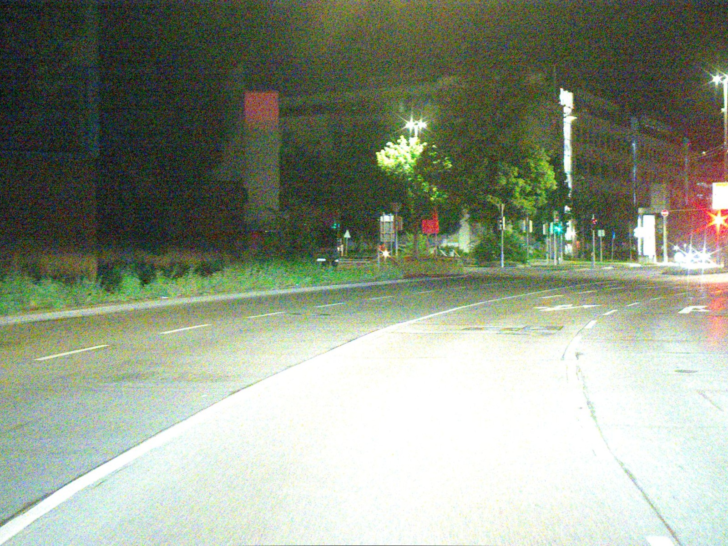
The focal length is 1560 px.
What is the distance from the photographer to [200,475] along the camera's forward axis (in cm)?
1038

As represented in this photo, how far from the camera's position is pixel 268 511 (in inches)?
354

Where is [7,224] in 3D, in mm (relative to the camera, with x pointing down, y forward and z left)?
(-1446, 47362, 10832)

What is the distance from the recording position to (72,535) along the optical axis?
8.09m

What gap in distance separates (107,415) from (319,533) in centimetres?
596

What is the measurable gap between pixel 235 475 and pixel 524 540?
2736 mm

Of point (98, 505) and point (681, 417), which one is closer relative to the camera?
point (98, 505)

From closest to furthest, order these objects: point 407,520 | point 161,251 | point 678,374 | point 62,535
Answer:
point 62,535, point 407,520, point 678,374, point 161,251

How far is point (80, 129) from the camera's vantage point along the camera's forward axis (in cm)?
4902

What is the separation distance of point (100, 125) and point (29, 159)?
112 inches

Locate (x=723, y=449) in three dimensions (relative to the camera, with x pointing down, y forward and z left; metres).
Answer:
(1.36, 12.09, -2.78)

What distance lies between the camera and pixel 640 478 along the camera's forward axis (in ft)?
34.1

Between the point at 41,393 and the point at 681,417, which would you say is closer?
the point at 681,417

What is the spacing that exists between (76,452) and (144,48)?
47.0 metres

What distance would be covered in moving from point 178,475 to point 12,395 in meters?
5.50

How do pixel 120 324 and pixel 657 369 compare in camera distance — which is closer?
pixel 657 369

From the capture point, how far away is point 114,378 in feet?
57.8

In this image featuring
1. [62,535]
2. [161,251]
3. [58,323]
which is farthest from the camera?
[161,251]

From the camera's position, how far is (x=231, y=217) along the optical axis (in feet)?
231

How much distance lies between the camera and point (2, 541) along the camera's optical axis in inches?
314

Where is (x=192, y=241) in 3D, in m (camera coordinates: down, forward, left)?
(-1.25, 61.98, 6.84)

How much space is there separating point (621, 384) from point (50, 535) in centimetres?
1059

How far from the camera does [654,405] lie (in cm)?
1542
